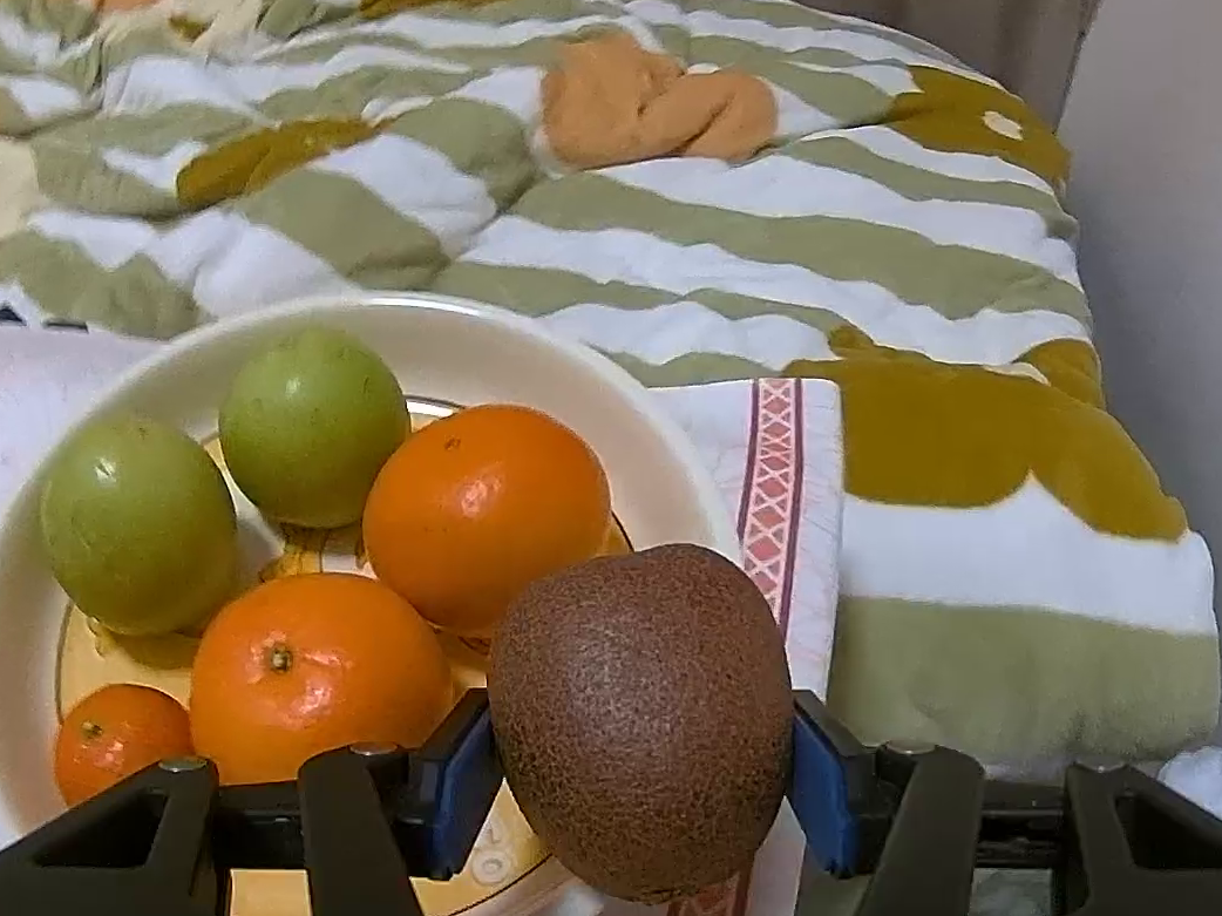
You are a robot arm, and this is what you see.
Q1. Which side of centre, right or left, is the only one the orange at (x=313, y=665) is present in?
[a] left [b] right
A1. [a]

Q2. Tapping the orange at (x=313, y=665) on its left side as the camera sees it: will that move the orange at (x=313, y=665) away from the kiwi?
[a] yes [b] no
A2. [b]

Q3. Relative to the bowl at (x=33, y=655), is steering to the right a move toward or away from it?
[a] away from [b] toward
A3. [a]

